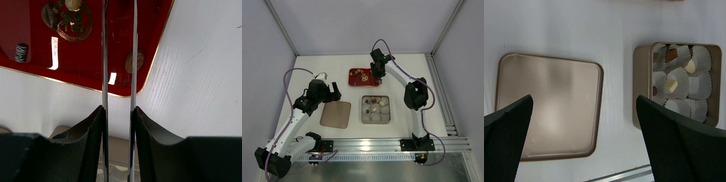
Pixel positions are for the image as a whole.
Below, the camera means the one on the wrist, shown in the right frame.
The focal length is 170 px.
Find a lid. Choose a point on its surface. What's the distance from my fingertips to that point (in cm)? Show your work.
Where the fingertips would meet: pixel (584, 99), depth ≈ 14.9 cm
Lid: pixel (549, 99), depth ≈ 30.9 cm
Forward = object depth − fingertip depth = 30.9 − 14.9 = 16.0 cm
Right of the fingertips ≈ -6.7 cm
Down from the fingertips ≈ 2.0 cm
Distance = √(forward² + right² + down²) = √(16.0² + (-6.7)² + 2.0²) = 17.5 cm
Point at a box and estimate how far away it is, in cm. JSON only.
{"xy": [641, 82], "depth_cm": 33.5}
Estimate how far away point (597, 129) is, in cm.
34.3
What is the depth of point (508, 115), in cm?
10.3
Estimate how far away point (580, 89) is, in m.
0.326
